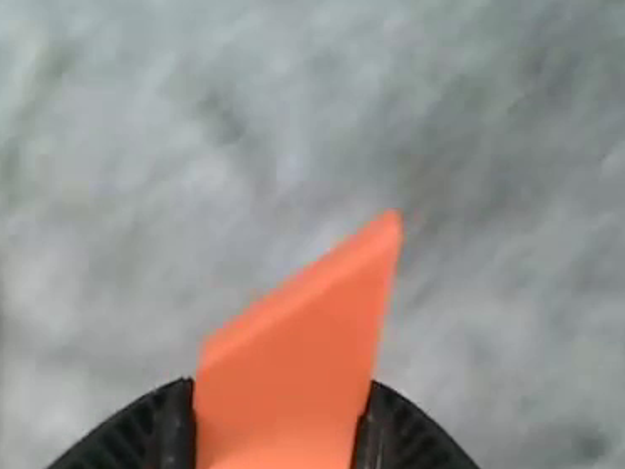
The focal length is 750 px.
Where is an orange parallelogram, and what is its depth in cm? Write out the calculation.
Position in the image: (282, 384)
Edge pixels: (194, 385), (356, 421)
Size in the image = √((356 - 194)² + (421 - 385)²) = 166 px
True size ≈ 2.6 cm
Distance = focal length × true size / size in the image = 750 × 2.6 / 166 = 11.7 cm
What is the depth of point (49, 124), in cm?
15.3
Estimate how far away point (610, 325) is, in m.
0.173
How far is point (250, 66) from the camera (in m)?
0.145
